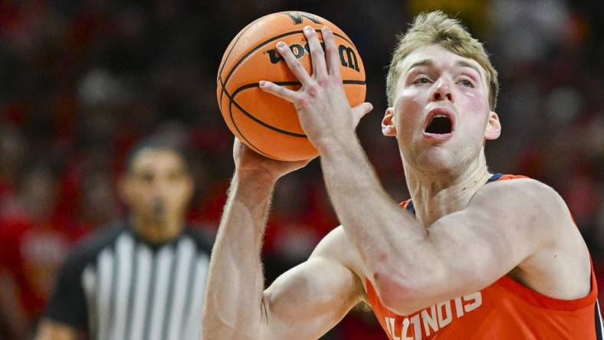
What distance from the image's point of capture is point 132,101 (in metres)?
20.8

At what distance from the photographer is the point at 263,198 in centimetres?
666

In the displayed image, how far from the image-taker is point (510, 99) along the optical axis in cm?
1953

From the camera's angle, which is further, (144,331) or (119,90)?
(119,90)

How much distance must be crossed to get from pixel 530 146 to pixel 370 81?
299 cm

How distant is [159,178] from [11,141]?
883 centimetres

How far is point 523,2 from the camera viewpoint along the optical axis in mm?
21000

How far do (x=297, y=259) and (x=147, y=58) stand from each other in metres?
7.33

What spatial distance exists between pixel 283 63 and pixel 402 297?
1.11 metres

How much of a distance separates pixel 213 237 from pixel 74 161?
6808 millimetres

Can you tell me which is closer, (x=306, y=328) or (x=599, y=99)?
(x=306, y=328)

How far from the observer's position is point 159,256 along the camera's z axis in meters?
11.0

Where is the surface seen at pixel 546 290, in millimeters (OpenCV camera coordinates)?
(836, 412, 5684)

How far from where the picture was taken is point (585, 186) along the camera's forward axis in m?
17.0

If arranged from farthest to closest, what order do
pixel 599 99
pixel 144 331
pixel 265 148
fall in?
pixel 599 99 > pixel 144 331 > pixel 265 148

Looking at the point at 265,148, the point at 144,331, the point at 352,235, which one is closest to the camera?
the point at 352,235

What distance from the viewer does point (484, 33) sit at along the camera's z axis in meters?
20.8

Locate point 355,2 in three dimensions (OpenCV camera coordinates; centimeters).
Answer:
(70, -219, 2175)

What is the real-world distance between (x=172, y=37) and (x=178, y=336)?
11.7 m

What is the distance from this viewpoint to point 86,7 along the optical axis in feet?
76.7

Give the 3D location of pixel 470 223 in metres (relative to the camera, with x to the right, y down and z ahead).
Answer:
(0.54, 0.17, 5.35)

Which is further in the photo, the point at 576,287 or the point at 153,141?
the point at 153,141

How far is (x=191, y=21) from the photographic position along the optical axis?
2214 centimetres
